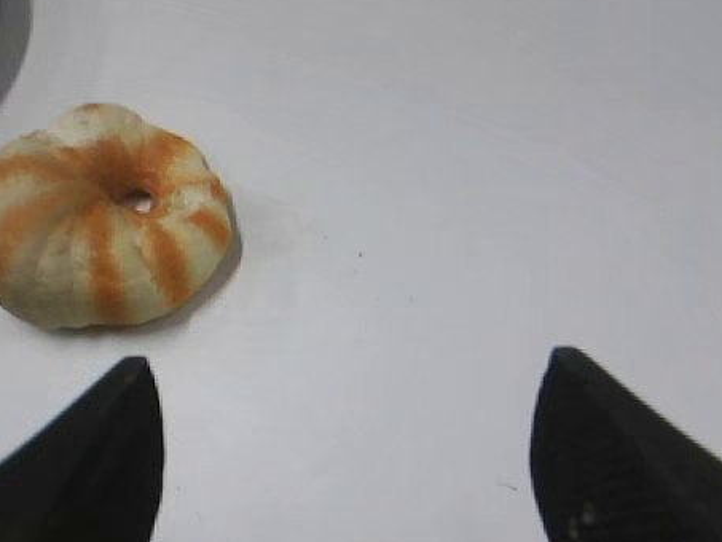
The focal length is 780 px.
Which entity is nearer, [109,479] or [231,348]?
[109,479]

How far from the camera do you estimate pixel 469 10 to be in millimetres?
384

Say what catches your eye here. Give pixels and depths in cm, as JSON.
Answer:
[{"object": "pumpkin", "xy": [98, 235], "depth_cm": 30.3}]

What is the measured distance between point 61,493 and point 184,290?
0.239 m

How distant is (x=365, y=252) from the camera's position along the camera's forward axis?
13.39 inches

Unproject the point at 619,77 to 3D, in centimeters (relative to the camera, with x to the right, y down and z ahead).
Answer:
(12.1, -9.1, 36.6)

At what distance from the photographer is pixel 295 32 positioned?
38.4 centimetres

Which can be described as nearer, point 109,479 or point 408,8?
point 109,479

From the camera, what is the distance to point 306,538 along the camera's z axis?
0.298 m

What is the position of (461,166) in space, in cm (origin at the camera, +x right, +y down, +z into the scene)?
(4.5, -4.7, 35.3)

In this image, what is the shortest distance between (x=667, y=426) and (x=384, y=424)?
222 mm

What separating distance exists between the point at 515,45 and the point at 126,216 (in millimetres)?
199

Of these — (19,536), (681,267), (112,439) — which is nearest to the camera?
(19,536)

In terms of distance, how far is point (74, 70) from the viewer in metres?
0.382

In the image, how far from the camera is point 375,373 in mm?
321

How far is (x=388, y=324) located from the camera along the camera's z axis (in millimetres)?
328

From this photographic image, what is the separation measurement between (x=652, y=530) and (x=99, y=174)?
294mm

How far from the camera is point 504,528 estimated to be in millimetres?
296
